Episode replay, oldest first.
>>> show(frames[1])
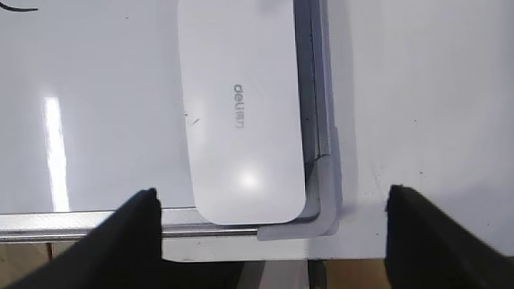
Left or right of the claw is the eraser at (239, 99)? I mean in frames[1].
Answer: Left.
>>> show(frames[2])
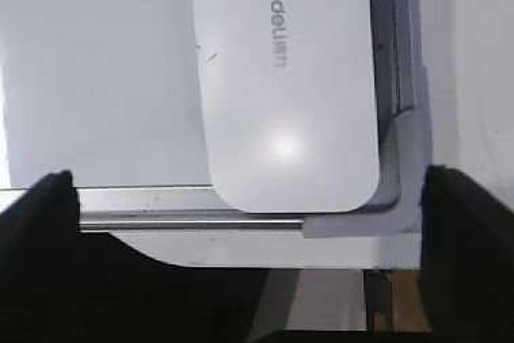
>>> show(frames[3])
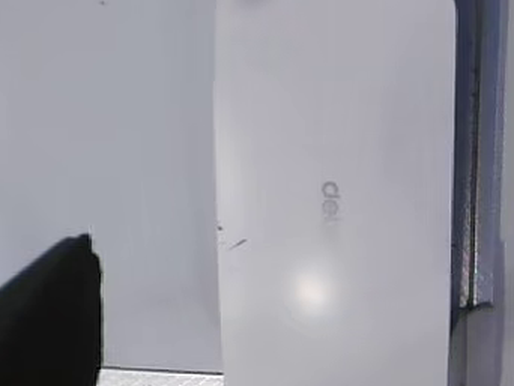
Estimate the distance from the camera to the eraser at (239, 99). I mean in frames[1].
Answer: Approximately 8.8 in.
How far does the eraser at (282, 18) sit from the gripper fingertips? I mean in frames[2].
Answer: Approximately 4.3 in.
